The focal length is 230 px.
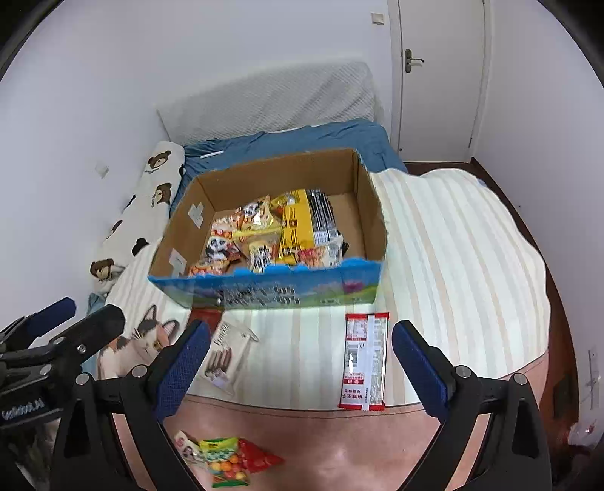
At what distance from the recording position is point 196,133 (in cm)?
123.5

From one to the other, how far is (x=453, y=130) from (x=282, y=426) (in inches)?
70.53

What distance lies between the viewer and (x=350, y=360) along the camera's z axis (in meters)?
0.283

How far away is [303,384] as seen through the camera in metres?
0.274

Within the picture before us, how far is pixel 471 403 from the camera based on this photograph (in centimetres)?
4.7

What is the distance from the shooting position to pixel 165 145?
110.7 cm

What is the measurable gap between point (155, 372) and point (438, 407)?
0.102 metres

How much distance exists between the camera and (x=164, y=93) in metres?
0.991

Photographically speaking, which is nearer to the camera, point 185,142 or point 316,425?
point 316,425

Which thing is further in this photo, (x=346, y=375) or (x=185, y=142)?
(x=185, y=142)

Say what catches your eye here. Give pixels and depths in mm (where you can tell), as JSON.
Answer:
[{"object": "door", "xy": [441, 76]}, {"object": "red packet", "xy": [261, 458]}, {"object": "green candy bag", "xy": [223, 458]}, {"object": "cardboard box", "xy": [372, 211]}, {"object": "red-and-white pack", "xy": [364, 360], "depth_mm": 280}, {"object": "white headboard", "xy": [272, 98], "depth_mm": 1052}]

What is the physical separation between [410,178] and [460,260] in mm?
201

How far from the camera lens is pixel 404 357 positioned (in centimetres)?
9.1

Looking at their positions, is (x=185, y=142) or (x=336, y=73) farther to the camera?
(x=185, y=142)

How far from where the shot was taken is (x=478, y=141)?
1209 millimetres

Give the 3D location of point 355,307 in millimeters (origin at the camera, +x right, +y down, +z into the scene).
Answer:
(75, 72, 320)

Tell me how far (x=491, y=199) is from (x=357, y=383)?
469 millimetres

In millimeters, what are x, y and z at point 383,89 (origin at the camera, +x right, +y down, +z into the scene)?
(451, -941, 973)
